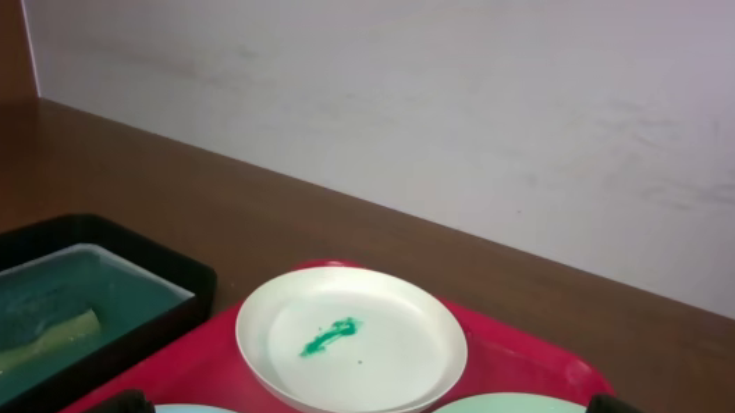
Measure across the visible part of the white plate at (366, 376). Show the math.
True size ~ 18.5 cm
Edges: (238, 344), (465, 344)
Size in the image = 465 - 238 = 227 px
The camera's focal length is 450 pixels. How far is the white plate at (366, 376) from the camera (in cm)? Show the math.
Depth = focal length * true size / size in the image = 450 * 18.5 / 227 = 36.7 cm
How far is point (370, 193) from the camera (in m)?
0.696
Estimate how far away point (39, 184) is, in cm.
57.5
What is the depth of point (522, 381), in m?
0.381
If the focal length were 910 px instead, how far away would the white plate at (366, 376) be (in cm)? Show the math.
Depth = focal length * true size / size in the image = 910 * 18.5 / 227 = 74.2 cm
